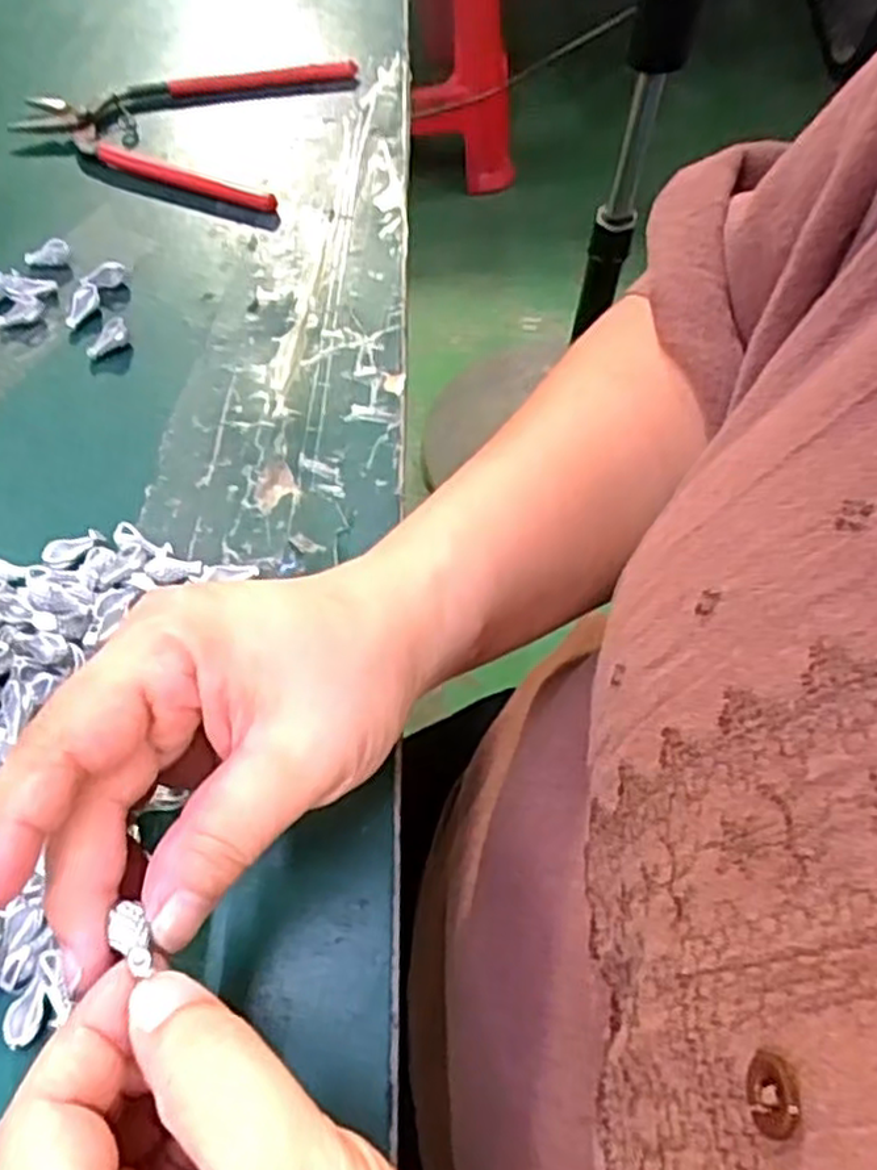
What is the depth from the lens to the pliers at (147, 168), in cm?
43.9
